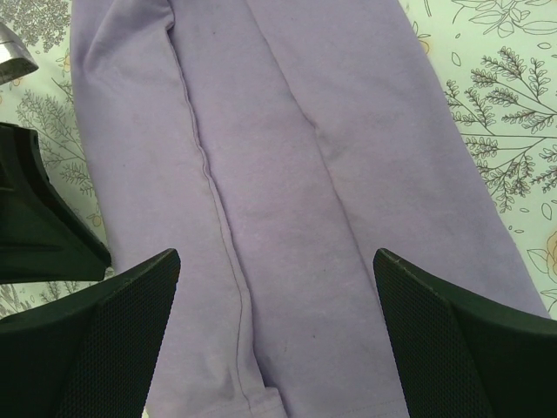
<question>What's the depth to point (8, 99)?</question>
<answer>The camera is 0.325m from point (8, 99).</answer>
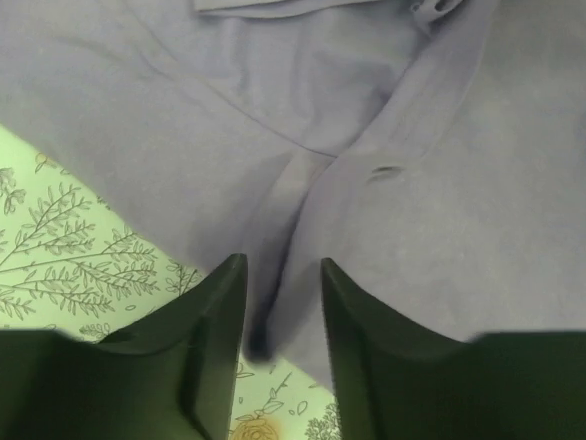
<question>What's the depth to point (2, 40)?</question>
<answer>The camera is 0.211m from point (2, 40).</answer>
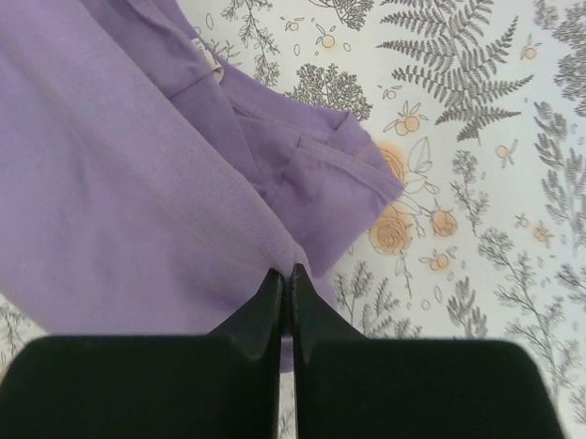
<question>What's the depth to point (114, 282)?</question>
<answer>The camera is 0.221m from point (114, 282).</answer>
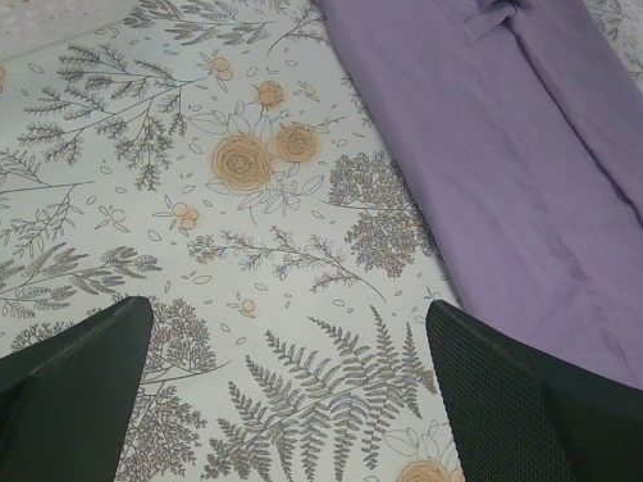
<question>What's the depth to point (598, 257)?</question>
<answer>The camera is 0.401m from point (598, 257).</answer>
